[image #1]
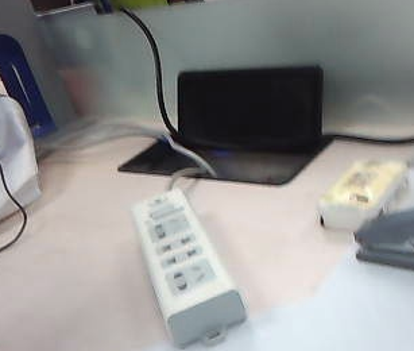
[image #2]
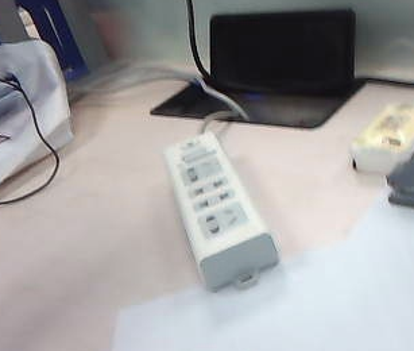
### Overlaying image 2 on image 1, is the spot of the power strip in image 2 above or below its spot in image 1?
Above

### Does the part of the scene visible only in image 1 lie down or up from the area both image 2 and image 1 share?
Up

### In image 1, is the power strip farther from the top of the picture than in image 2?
Yes

